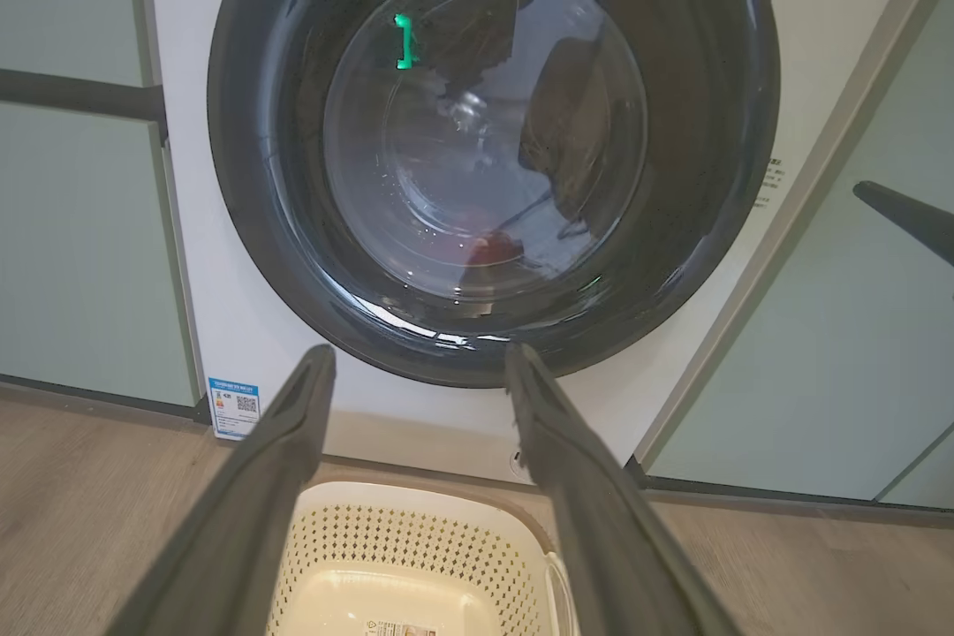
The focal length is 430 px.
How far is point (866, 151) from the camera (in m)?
0.381
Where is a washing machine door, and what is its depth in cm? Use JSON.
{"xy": [259, 176], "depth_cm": 40.8}
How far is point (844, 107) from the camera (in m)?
0.360
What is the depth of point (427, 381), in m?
0.503
